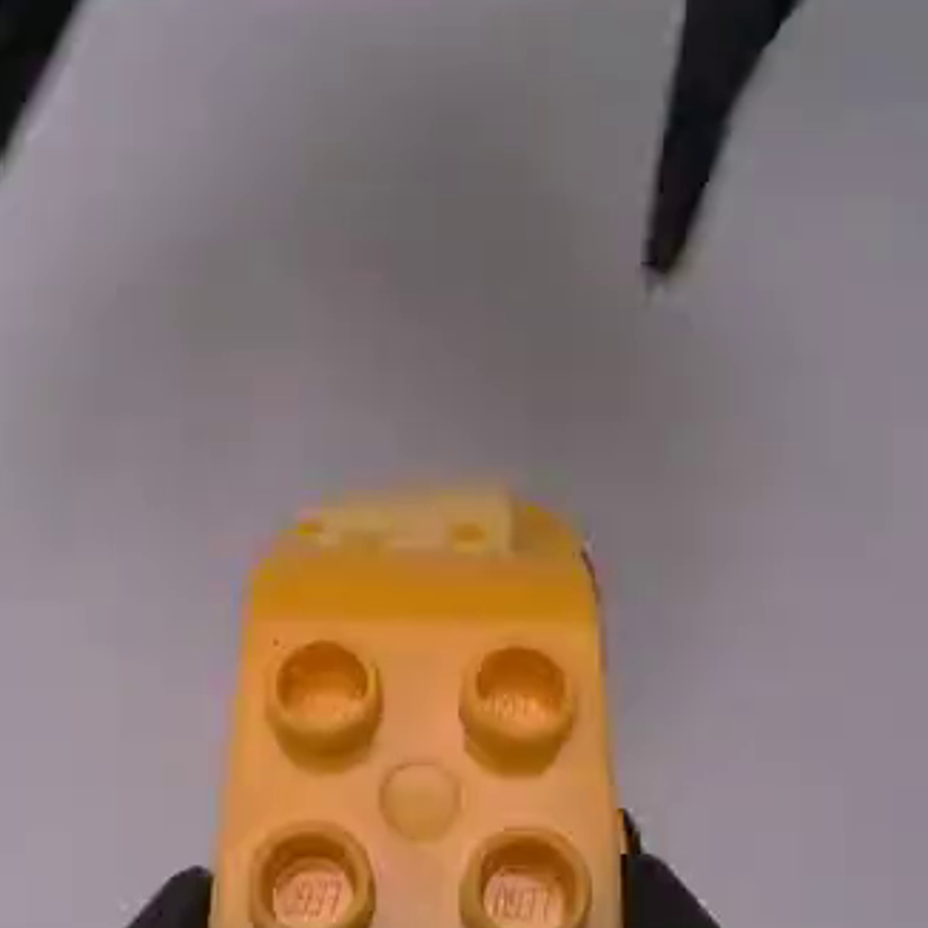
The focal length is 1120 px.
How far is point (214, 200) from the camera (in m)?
0.29
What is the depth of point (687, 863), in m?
0.18
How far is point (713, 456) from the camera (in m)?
0.23
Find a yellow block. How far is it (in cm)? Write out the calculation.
Location: (425, 804)
Opposite edges: (220, 842), (619, 842)
Span in the image = 619 - 220 = 399 px
True span: about 3.2 cm
Distance from the camera = focal length * true span / span in the image = 1120 * 3.2 / 399 = 9.0 cm
